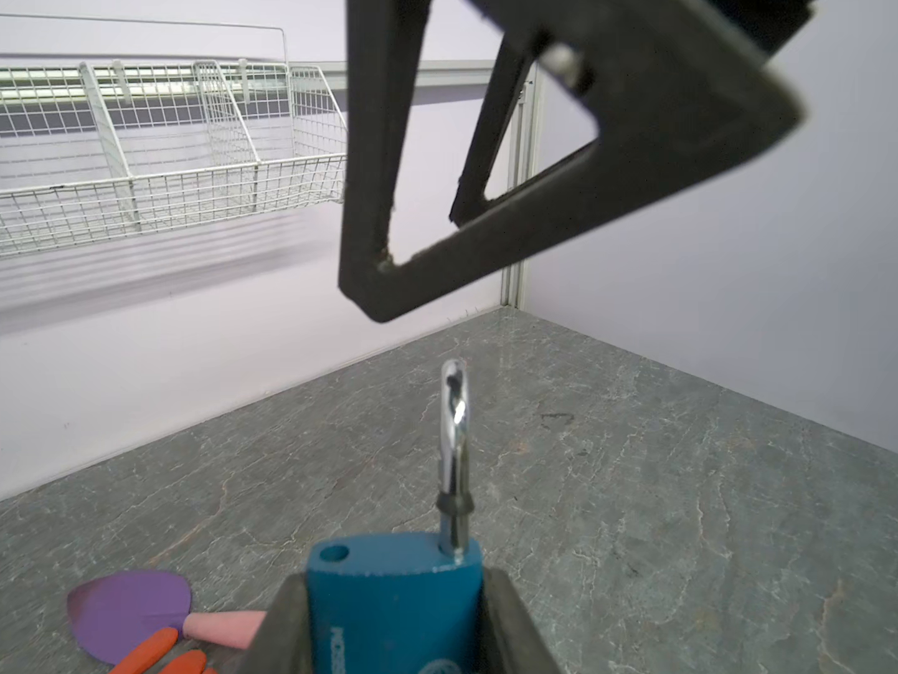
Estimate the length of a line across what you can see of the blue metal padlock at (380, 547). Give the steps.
Physical size ~ 3.5 cm
Edges: (311, 552), (474, 541)
Size in pixels = sqrt((474 - 311)**2 + (552 - 541)**2) = 163 px
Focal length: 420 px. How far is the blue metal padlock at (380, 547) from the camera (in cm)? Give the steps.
Distance from the camera = focal length * physical size / size in pixels = 420 * 3.5 / 163 = 9.0 cm
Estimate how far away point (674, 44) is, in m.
0.047
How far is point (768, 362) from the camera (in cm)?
54.9
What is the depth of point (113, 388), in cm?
54.3
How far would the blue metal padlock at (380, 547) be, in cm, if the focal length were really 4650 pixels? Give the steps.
Distance from the camera = focal length * physical size / size in pixels = 4650 * 3.5 / 163 = 99.8 cm
